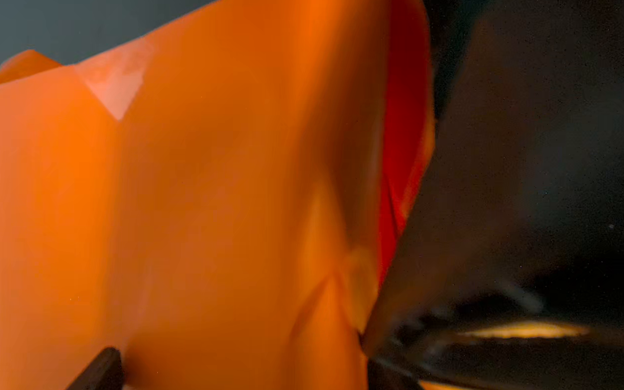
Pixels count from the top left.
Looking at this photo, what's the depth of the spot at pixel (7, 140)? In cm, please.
around 9.2 cm
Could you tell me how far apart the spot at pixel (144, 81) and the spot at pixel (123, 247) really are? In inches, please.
around 1.7 in
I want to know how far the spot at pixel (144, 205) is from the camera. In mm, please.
around 81 mm
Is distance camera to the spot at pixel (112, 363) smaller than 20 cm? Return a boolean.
true
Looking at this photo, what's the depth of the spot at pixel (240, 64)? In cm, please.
around 6.9 cm
